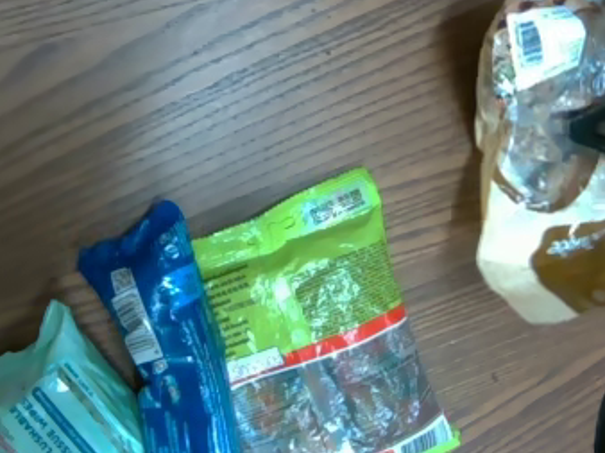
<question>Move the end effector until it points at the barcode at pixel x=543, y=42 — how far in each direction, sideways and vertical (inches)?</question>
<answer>5.4 in right and 0.5 in up</answer>
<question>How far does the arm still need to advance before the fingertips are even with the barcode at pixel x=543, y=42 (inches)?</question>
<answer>9.4 in</answer>
